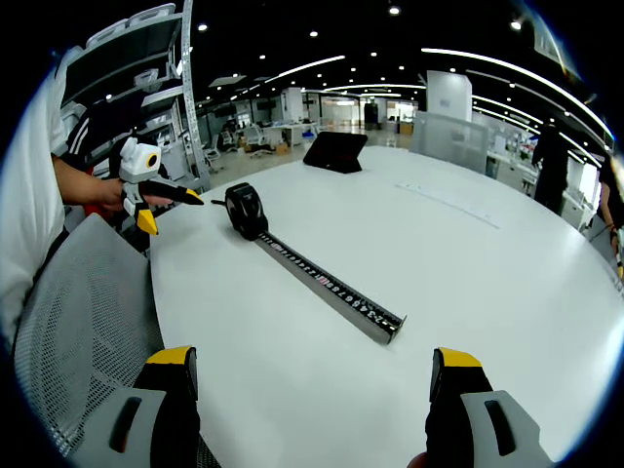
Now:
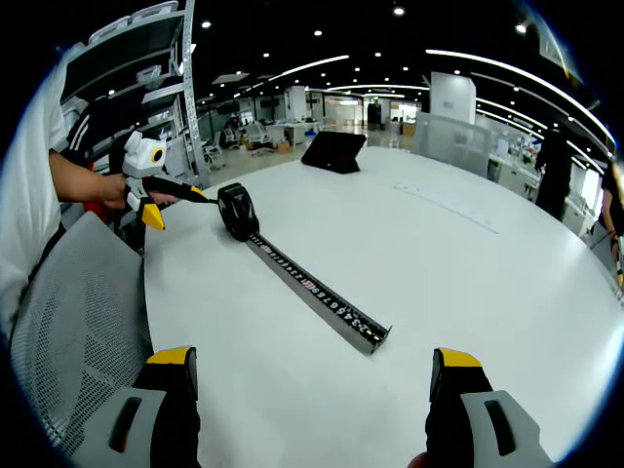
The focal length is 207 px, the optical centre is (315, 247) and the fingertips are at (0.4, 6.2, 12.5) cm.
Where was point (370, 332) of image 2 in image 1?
[386, 323]
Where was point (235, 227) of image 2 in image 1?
[244, 226]
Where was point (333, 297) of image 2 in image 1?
[348, 291]
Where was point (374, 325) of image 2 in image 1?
[389, 316]
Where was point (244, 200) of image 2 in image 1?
[253, 199]
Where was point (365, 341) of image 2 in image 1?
[381, 331]
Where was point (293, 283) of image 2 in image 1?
[307, 278]
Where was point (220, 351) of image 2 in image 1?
[222, 350]
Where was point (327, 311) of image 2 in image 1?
[342, 304]
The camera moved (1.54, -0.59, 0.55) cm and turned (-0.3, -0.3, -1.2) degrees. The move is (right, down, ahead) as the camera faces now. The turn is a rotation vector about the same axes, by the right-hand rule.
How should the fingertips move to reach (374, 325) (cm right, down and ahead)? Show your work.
Same point in image 1: (389, 316)
Lens distortion: too large to triangulate
Depth by eye ≈ 17.9 cm
Right of the camera ≈ 5.5 cm
Down from the camera ≈ 7.4 cm
Offset = (right, down, depth) - fingertips = (5.5, 7.4, 17.9) - (0.4, 6.2, 12.5) = (5.1, 1.2, 5.4) cm
Between the fingers? no
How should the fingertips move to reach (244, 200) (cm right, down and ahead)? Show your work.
Same point in image 1: (253, 199)
Lens distortion: too large to triangulate
Depth by eye ≈ 30.3 cm
Right of the camera ≈ -11.1 cm
Down from the camera ≈ -7.4 cm
Offset = (right, down, depth) - fingertips = (-11.1, -7.4, 30.3) - (0.4, 6.2, 12.5) = (-11.5, -13.6, 17.8) cm
Between the fingers? no
